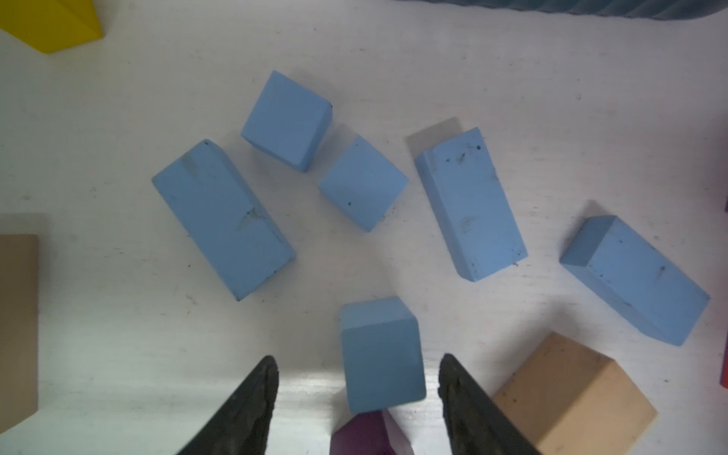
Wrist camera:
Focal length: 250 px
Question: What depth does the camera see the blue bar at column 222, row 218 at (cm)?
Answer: 10.7 centimeters

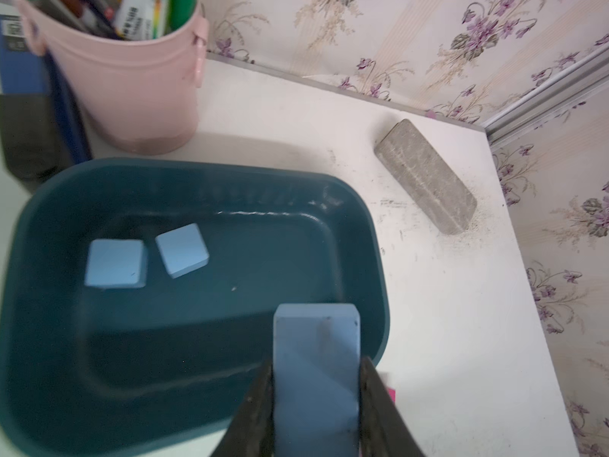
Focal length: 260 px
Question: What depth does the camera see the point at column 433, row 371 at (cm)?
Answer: 29.9 centimeters

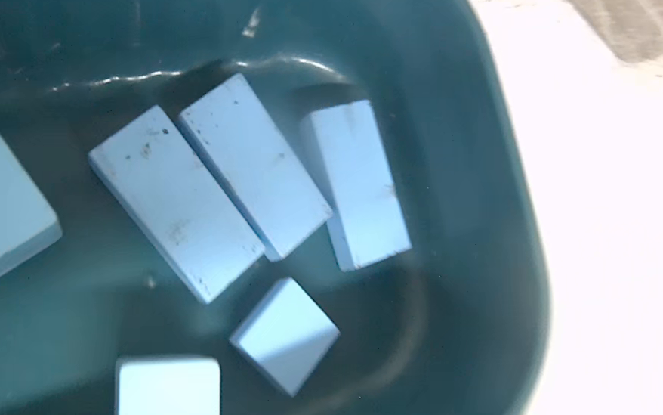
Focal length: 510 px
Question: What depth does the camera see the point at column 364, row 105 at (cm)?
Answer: 21.7 centimeters

